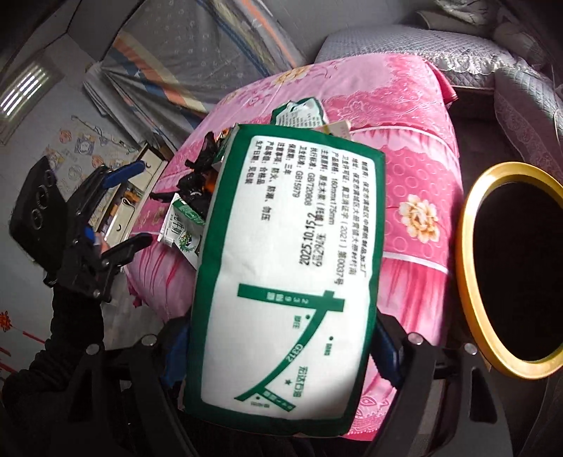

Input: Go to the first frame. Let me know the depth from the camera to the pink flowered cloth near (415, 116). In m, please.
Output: ~0.247m
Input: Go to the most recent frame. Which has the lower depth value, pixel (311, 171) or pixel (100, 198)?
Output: Pixel (311, 171)
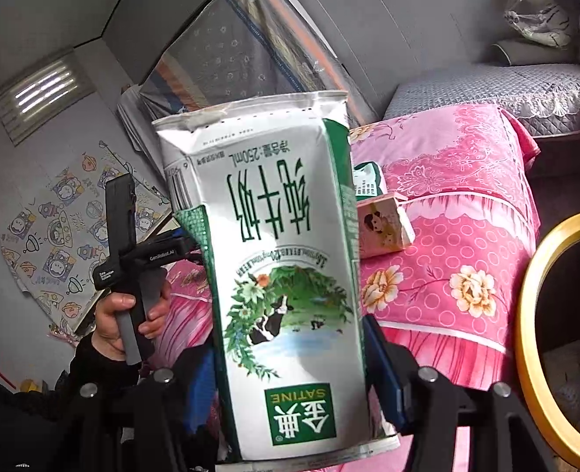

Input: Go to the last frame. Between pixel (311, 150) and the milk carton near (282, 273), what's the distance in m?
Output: ~0.046m
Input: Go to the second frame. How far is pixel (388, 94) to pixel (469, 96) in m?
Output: ~1.042m
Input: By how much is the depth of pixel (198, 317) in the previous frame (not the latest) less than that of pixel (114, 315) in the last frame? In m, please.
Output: 0.169m
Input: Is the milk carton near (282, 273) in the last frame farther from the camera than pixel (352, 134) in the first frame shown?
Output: Nope
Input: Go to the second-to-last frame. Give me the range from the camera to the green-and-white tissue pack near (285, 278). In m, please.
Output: ~0.091m
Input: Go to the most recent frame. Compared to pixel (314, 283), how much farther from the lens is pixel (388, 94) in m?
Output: ~1.613m
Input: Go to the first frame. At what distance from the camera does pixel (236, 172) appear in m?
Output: ~0.098m
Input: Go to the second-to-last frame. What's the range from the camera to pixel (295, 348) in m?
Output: ~0.083m
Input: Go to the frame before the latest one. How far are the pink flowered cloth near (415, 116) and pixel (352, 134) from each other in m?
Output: ~0.116m
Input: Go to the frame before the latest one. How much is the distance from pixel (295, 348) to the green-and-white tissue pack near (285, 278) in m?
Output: ~0.031m
